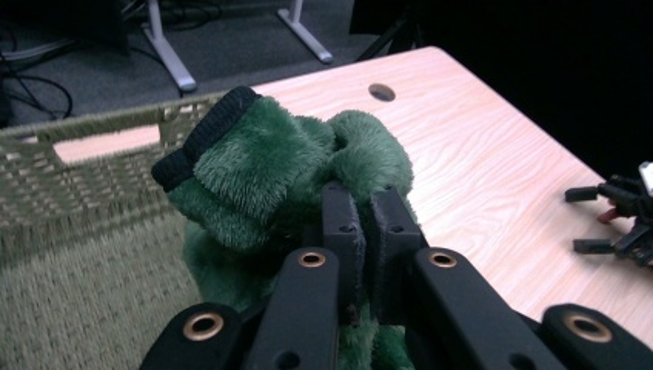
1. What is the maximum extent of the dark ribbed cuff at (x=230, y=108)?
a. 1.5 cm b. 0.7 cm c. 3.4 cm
c. 3.4 cm
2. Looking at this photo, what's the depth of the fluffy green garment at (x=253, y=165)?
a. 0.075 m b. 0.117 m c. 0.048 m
b. 0.117 m
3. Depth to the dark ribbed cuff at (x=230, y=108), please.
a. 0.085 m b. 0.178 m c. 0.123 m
c. 0.123 m
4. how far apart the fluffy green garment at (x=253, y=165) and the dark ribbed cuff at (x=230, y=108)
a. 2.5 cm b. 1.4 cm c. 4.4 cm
a. 2.5 cm
